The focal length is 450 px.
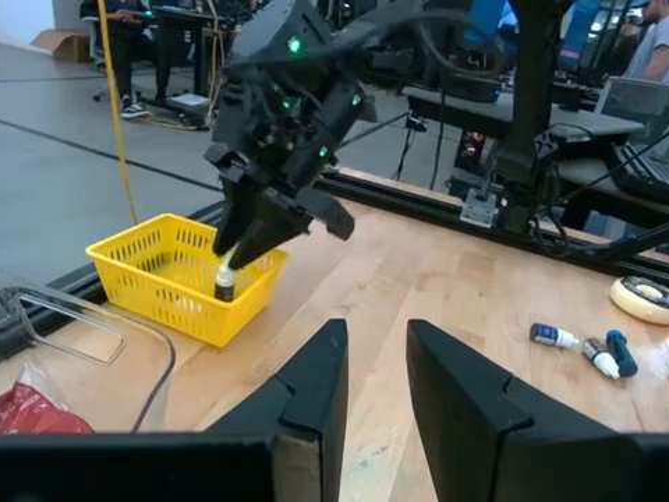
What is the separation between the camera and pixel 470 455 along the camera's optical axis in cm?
6.8

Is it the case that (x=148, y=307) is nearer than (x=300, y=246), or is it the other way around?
(x=148, y=307)

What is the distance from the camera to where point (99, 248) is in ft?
1.31

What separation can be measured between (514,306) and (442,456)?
502 mm

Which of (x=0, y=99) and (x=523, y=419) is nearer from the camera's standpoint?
(x=523, y=419)

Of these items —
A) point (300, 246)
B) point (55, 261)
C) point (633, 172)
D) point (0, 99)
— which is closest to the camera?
point (300, 246)

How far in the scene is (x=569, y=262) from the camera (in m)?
0.68

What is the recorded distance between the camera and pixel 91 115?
387.3 cm

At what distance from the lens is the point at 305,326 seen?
44.0 cm

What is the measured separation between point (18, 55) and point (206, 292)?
6453 millimetres

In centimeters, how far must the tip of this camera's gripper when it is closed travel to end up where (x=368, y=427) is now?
25.8

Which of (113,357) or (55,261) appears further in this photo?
(55,261)

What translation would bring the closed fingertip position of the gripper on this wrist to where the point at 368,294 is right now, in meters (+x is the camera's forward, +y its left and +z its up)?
(0.403, -0.028, -0.030)

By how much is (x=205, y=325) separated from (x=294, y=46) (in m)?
0.24

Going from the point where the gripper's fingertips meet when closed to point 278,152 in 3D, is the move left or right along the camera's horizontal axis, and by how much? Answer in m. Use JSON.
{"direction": "left", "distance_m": 0.059}

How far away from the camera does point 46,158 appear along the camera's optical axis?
9.509ft

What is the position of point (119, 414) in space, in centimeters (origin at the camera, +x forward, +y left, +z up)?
(31.4, 15.1, -11.5)

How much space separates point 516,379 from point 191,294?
12.75 inches

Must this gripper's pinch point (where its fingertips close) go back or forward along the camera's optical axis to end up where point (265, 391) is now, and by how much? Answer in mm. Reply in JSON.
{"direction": "back", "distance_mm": 39}

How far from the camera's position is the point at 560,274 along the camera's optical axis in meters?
0.64

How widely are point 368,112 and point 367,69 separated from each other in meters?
0.05

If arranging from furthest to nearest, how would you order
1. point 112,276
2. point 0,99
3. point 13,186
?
point 0,99 > point 13,186 > point 112,276

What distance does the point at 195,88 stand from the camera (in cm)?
423.4

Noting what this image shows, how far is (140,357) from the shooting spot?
367mm

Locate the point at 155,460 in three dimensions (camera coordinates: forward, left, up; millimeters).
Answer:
(36, 14, -17)

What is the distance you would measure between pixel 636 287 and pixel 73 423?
25.02 inches

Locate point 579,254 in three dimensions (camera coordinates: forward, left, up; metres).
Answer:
(0.677, -0.368, -0.005)
